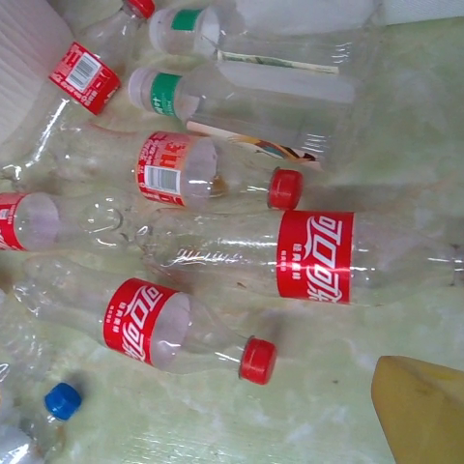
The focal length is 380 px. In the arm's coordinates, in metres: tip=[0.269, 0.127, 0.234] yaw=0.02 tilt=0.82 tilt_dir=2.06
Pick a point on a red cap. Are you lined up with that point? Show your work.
Red cap: pixel (261, 352)
Where the gripper would land, going straight down: (312, 348)
Offset right in the image ≈ -0.029 m
Offset up in the image ≈ 0.000 m
Image right, in the arm's axes = (cos(yaw), sin(yaw)) = (cos(0.02), sin(0.02)) = (1.000, 0.020)
Image up, in the arm's axes = (-sin(yaw), cos(yaw)) = (-0.020, 1.000)
Move = offset right * image right + offset up * image up = -0.029 * (1.000, 0.020) + 0.000 * (-0.020, 1.000) = (-0.029, -0.001) m
New position = tip + move = (0.269, 0.127) + (-0.029, -0.001) = (0.240, 0.126) m
Length of the move = sqrt((-0.029)^2 + (-0.001)^2) = 0.029 m
Lined up (within 0.02 m)? 0.029 >= 0.02, so no
